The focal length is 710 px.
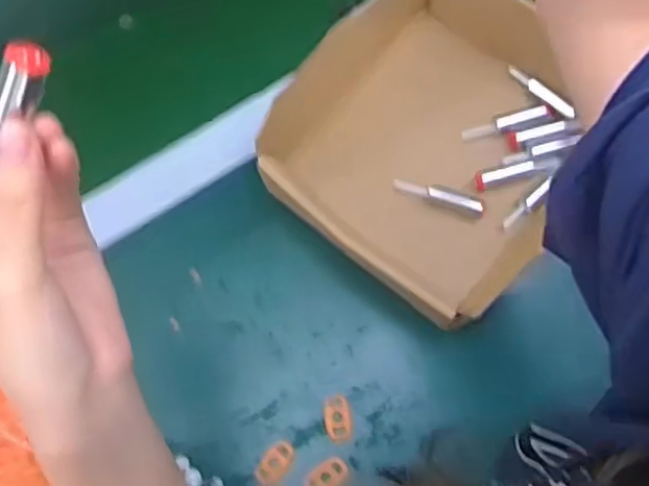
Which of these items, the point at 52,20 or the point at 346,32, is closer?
the point at 346,32

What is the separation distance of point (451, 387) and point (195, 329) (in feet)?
0.61

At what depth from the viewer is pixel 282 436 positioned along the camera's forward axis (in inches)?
19.47

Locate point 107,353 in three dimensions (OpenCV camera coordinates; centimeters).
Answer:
(-8.8, 4.5, 28.4)

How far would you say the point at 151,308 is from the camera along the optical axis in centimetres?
51.2

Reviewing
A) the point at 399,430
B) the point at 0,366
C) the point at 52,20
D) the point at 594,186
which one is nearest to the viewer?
the point at 0,366

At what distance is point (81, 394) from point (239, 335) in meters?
0.25

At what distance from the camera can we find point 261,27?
0.96 metres

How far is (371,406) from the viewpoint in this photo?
49.9cm

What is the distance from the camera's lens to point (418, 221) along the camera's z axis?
54.3 centimetres

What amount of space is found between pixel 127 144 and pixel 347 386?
61.5cm

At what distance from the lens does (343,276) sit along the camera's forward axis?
52.7 centimetres

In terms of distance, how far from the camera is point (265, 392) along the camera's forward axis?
0.51 meters

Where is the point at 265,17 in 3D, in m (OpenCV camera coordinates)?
(-0.079, -0.302, 0.959)

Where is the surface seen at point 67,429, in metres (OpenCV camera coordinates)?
(-0.101, 0.073, 0.273)

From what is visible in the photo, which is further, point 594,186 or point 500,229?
point 500,229

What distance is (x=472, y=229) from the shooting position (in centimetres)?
53.7

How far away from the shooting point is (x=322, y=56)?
527mm

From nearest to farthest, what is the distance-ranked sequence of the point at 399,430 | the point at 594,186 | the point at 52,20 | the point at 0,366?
1. the point at 0,366
2. the point at 594,186
3. the point at 399,430
4. the point at 52,20

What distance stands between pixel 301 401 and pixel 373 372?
55mm

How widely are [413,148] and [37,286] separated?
0.36m

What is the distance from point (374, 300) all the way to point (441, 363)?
0.214 feet

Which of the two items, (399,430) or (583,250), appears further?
(399,430)
